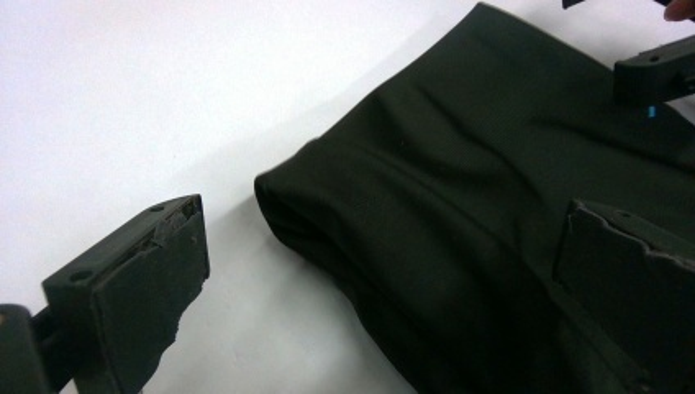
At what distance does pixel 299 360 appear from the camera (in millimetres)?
119

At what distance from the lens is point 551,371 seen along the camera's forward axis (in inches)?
4.46

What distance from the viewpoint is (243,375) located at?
0.114 m

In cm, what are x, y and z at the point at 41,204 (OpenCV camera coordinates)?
(-11.4, 0.3, 13.1)

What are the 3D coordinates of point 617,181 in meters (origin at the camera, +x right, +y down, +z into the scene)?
(0.133, -0.008, 0.174)

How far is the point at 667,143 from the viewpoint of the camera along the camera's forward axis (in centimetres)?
18.2

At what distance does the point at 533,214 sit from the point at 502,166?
0.028 m

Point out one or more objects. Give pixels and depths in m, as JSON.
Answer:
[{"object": "cloth", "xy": [458, 189], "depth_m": 0.164}]

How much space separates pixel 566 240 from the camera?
0.090 metres

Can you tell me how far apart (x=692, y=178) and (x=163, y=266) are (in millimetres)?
230

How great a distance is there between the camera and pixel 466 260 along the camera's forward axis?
0.134 m

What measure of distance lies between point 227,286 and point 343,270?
42 millimetres

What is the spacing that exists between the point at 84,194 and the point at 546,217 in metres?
0.190

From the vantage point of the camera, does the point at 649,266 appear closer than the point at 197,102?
Yes

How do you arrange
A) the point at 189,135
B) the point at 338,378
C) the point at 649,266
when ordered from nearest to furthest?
the point at 649,266 → the point at 338,378 → the point at 189,135

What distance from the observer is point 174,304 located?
0.076 meters

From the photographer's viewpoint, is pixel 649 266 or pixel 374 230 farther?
pixel 374 230

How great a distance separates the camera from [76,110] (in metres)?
0.155
